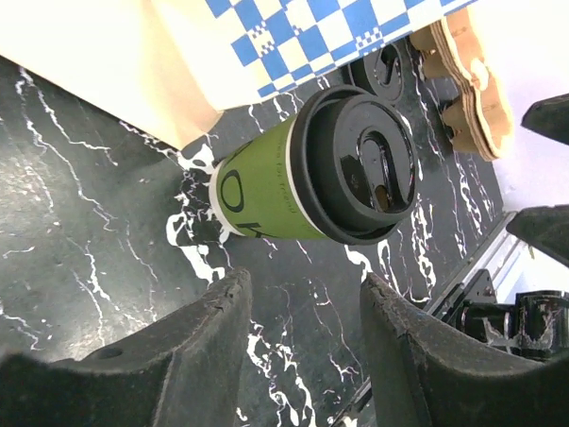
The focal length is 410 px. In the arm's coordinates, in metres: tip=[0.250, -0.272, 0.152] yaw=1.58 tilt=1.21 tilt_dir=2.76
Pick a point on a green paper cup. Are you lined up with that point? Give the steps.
Green paper cup: at (292, 191)
Spot straight below the gripper: (144, 286)
Gap right in the image ≈ 0.030 m
Gap up in the image ≈ 0.046 m
Image right, in the arm's axes = (cos(yaw), sin(yaw)) = (cos(1.58), sin(1.58)) = (-0.009, 1.000)
Image up, in the arm's axes = (-sin(yaw), cos(yaw)) = (-1.000, -0.009)
Move = gap right × image right + gap up × image up = 0.030 × (-0.009, 1.000) + 0.046 × (-1.000, -0.009) = (-0.046, 0.030) m
Target = tip + move = (0.250, -0.272) + (-0.046, 0.030) = (0.204, -0.242) m
Distance to move = √((-0.046)² + 0.030²) = 0.055 m
Lined up (within 0.02 m)? 0.055 ≥ 0.02, so no
